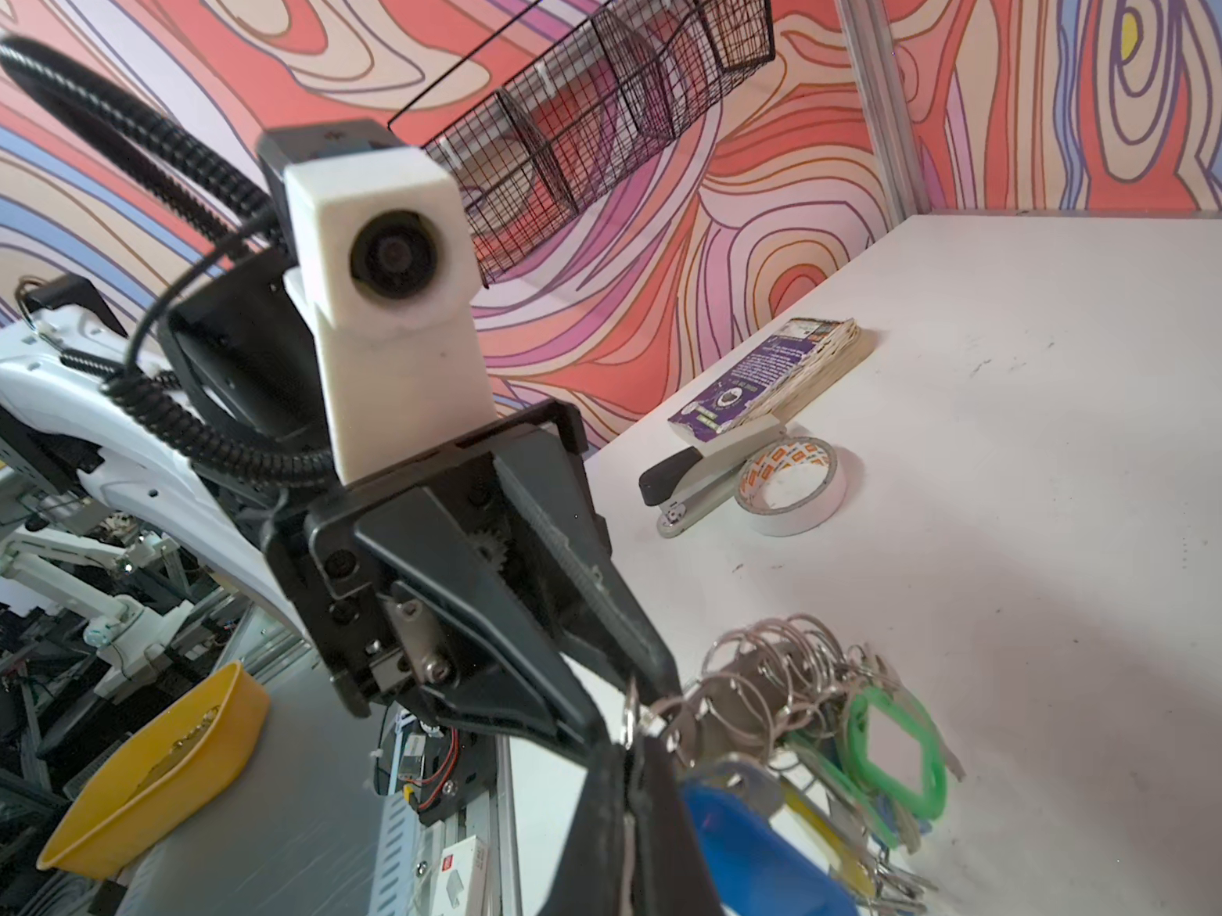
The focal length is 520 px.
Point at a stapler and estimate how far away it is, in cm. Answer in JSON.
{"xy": [688, 483], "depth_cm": 48.9}
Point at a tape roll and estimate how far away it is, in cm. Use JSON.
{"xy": [792, 483], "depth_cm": 44.8}
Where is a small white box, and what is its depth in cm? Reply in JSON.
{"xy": [464, 862], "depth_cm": 35.8}
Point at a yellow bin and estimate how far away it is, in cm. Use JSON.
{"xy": [125, 813], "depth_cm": 56.8}
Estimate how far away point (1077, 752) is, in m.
0.244
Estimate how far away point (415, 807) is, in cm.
41.9
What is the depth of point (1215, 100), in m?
0.421
